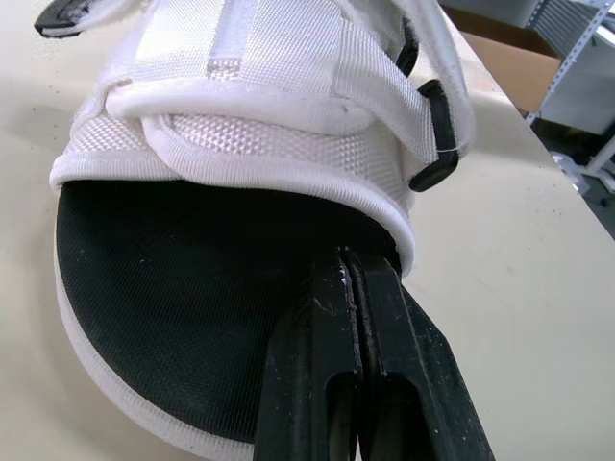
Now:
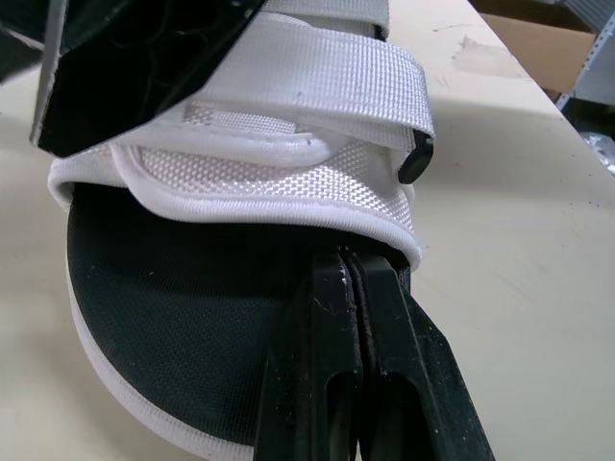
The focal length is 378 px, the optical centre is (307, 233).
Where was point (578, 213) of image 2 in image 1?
[543, 220]
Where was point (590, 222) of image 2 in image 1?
[554, 228]
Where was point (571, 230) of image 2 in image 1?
[536, 234]
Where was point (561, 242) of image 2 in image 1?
[528, 245]
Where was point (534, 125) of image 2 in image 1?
[506, 136]
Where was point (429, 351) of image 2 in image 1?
on the gripper
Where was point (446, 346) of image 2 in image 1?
on the gripper
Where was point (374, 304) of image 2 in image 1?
on the gripper
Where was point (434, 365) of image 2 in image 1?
on the gripper
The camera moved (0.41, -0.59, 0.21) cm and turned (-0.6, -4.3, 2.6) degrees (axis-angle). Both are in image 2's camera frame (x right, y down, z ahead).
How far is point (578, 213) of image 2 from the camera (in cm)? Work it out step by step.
Same point in image 1: (543, 220)
Lens distortion: small
Corrected for the turn = (543, 220) rotated by (0.6, 4.3, -2.6) degrees = (584, 203)
Shift in y = 203 - 213 = -10 px
Pixels from centre = 203 - 233 = -30 px
Depth = (focal length · move down - pixels from centre · move ahead) / shift = (378 · (-0.59) - (-30) · 0.21) / (-10) = (-223.02 - (-6.3)) / (-10) = -216.72 / (-10) = 21.7 cm
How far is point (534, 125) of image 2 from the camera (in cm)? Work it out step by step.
Same point in image 1: (506, 136)
Lens distortion: small
Corrected for the turn = (506, 136) rotated by (0.6, 4.3, -2.6) degrees = (539, 117)
Shift in y = 117 - 125 = -8 px, too small to triangulate
Depth by eye ≈ 29.2 cm
